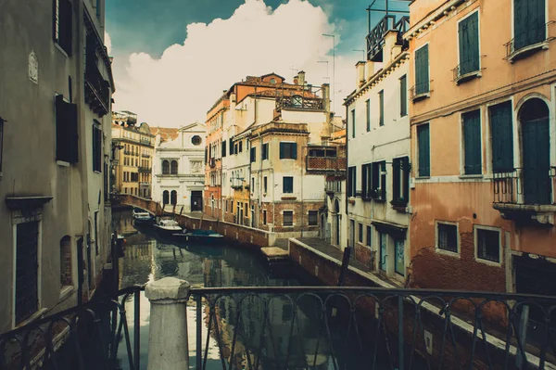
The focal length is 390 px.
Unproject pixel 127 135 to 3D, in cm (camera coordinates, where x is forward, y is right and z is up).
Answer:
(5803, -2252, 734)

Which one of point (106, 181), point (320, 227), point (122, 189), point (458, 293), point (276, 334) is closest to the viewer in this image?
point (458, 293)

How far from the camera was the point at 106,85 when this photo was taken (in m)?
13.1

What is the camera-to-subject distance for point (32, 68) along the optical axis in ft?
20.5

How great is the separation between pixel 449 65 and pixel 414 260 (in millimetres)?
5161

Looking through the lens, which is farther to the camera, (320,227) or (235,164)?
(235,164)

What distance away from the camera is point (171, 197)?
4534 centimetres

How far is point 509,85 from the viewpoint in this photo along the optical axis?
24.6 ft

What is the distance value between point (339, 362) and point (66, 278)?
7037 mm

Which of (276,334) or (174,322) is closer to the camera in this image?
(174,322)

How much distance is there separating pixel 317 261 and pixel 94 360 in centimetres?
929

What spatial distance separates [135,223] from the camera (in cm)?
4062

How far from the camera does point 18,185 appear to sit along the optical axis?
5828 millimetres

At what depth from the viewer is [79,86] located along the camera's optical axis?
8789 mm

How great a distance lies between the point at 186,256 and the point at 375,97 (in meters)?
16.9

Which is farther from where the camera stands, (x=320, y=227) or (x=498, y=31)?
(x=320, y=227)

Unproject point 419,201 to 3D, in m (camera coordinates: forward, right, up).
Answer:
(10.50, 3.82, -0.45)

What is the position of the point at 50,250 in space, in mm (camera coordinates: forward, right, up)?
(7027, -4120, -1191)

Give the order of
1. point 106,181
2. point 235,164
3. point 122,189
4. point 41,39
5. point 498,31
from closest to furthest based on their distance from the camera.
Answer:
point 41,39 < point 498,31 < point 106,181 < point 235,164 < point 122,189

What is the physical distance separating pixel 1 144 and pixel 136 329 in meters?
4.00

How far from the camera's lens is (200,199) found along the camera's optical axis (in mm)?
46125

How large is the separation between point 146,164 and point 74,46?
192ft

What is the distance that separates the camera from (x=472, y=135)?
862cm
